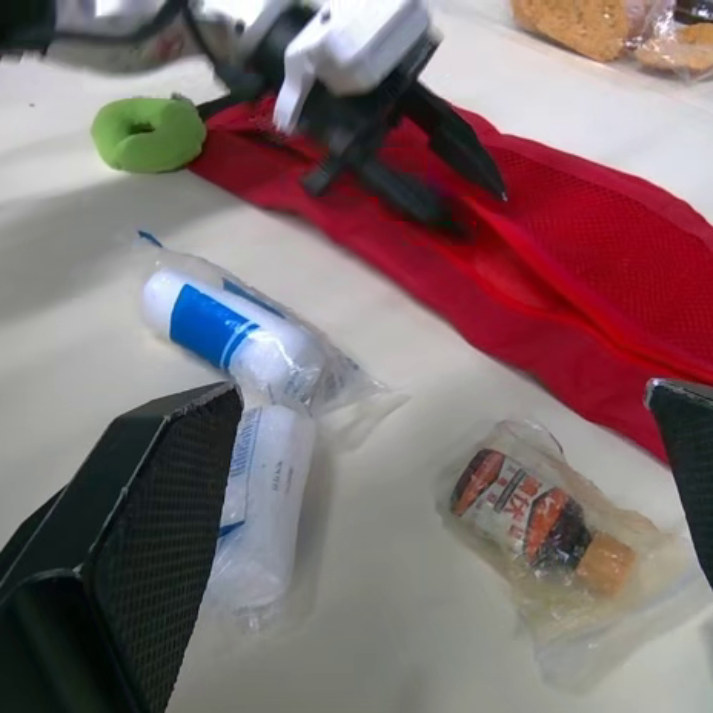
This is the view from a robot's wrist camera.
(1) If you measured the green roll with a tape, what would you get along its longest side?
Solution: about 0.066 m
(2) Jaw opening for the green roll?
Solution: about 0.042 m
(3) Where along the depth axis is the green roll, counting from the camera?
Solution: about 0.354 m
